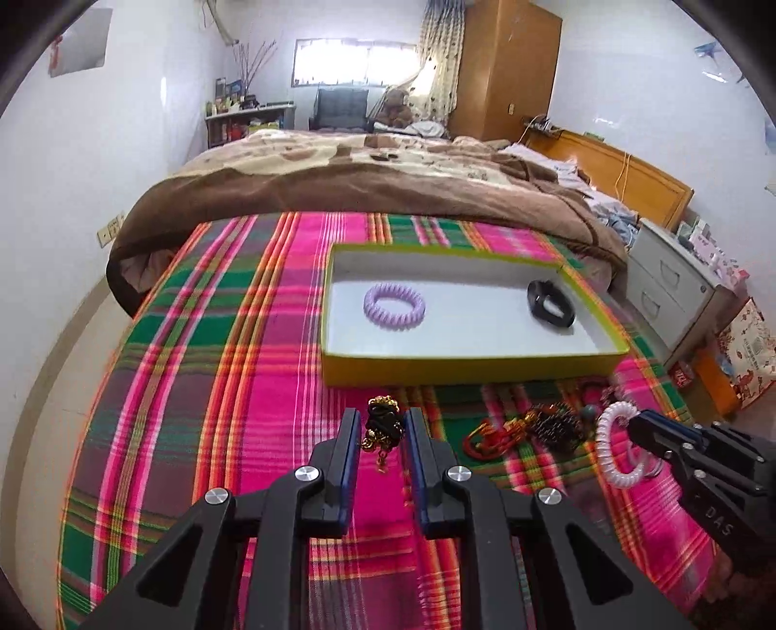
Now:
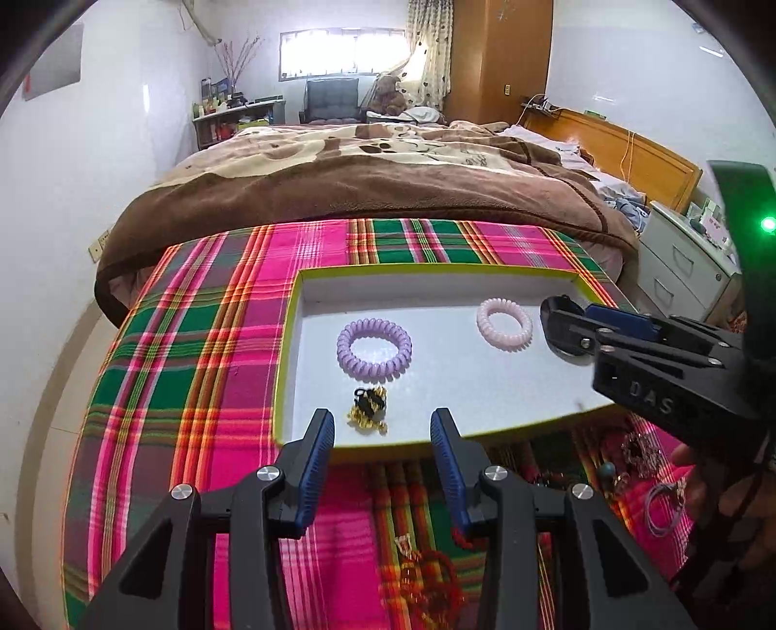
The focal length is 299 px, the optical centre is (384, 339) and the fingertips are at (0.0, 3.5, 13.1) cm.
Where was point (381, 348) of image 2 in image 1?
[400, 305]
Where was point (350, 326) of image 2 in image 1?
[374, 289]
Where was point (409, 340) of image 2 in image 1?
[423, 301]
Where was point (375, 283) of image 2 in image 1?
[395, 259]
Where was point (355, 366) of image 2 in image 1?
[379, 317]
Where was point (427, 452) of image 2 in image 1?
[439, 379]
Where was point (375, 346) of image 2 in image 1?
[395, 304]
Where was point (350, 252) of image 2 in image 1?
[370, 239]
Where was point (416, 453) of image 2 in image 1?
[431, 380]
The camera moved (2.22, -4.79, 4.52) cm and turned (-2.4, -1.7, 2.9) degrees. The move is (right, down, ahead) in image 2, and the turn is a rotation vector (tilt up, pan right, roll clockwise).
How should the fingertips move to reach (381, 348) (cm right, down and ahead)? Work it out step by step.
Same point in image 1: (400, 305)
Lens distortion: small
Corrected for the turn = (400, 305) rotated by (2.4, 1.7, -2.9) degrees = (407, 291)
Disparity in y = 291 - 348 = -57 px
Pixels from centre = 291 - 339 = -48 px
Depth = (focal length * move down - pixels from centre * move ahead) / disparity = (299 * (-4.79) - (-48) * 4.52) / (-57) = (-1432.21 - (-216.96)) / (-57) = -1215.25 / (-57) = 21.3 cm
Right of the camera = (x - centre x) * depth / focal length = (381 - 384) * 21.3 / 299 = -0.2 cm
Down from the camera = (y - centre y) * depth / focal length = (348 - 339) * 21.3 / 299 = 0.6 cm
Offset = (right, down, depth) - fingertips = (-0.2, 0.6, 21.3) - (0.0, 3.5, 13.1) = (-0.2, -2.9, 8.2) cm
If I closed now, would that point be between the fingertips? no
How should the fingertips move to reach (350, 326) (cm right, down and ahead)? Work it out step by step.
Same point in image 1: (374, 289)
Lens distortion: small
Corrected for the turn = (374, 289) rotated by (2.4, 1.7, -2.9) degrees = (380, 276)
Disparity in y = 276 - 326 = -50 px
Pixels from centre = 276 - 339 = -63 px
Depth = (focal length * move down - pixels from centre * move ahead) / disparity = (299 * (-4.79) - (-63) * 4.52) / (-50) = (-1432.21 - (-284.76)) / (-50) = -1147.45 / (-50) = 22.9 cm
Right of the camera = (x - centre x) * depth / focal length = (350 - 384) * 22.9 / 299 = -2.6 cm
Down from the camera = (y - centre y) * depth / focal length = (326 - 339) * 22.9 / 299 = -1.0 cm
Offset = (right, down, depth) - fingertips = (-2.6, -1.0, 22.9) - (0.0, 3.5, 13.1) = (-2.6, -4.5, 9.8) cm
If I closed now, would that point be between the fingertips? no
